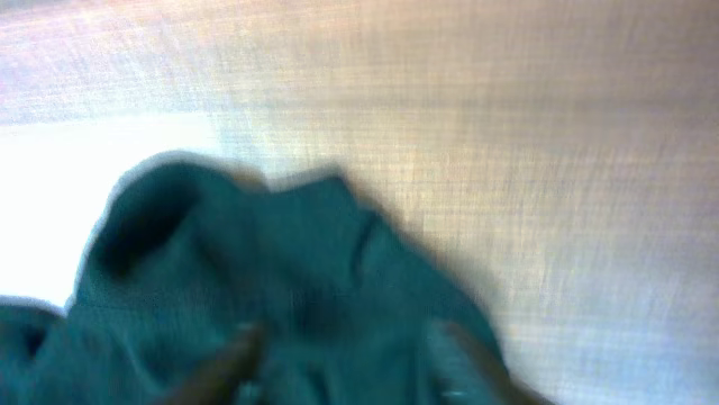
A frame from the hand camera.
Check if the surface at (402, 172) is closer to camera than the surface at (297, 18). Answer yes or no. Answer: yes
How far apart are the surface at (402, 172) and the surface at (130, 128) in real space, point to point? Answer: 17.1 centimetres
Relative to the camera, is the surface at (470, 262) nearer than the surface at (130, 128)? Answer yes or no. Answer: yes
